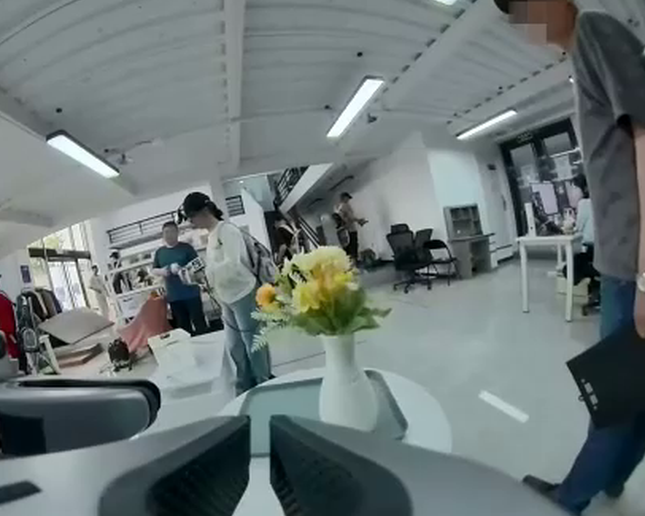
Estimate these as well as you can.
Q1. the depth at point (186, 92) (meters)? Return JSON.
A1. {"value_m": 2.04}

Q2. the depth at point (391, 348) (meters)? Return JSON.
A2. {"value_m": 2.17}

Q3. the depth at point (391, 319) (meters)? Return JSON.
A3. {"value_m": 2.91}

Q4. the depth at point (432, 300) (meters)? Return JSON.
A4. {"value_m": 3.36}

